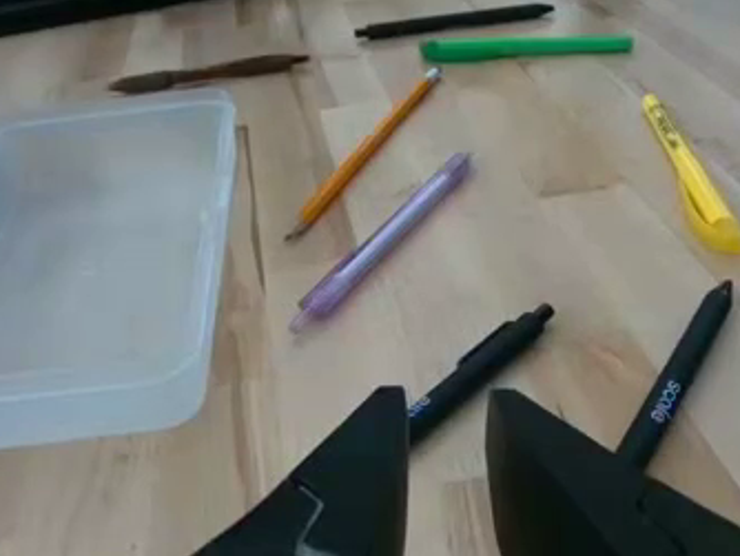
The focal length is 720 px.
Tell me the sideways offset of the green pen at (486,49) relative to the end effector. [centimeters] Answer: right 6.0 cm
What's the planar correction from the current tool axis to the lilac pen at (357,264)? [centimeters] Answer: left 2.1 cm, then down 4.1 cm
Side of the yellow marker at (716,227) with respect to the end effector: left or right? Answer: right
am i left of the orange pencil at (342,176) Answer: nope
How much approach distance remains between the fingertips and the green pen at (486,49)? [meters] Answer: 0.420 m
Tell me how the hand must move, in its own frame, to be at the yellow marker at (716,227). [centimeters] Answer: right 13.3 cm, then down 2.3 cm, then forward 20.1 cm
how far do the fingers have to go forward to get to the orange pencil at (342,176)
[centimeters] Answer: 28.3 cm
